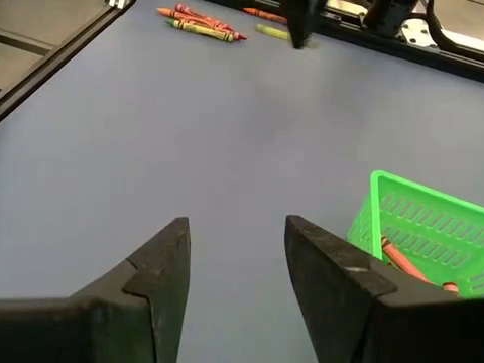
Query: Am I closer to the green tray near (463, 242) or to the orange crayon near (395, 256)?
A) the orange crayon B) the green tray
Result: A)
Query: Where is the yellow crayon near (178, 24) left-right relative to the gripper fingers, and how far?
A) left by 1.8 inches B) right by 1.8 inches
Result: A)
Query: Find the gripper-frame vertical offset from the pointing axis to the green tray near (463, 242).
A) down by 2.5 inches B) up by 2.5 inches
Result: A)
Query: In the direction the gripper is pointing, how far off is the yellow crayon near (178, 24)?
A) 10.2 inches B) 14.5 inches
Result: B)
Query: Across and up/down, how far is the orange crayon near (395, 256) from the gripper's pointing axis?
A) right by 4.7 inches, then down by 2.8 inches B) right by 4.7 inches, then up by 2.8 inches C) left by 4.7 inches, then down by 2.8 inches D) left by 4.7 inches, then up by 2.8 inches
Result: A)
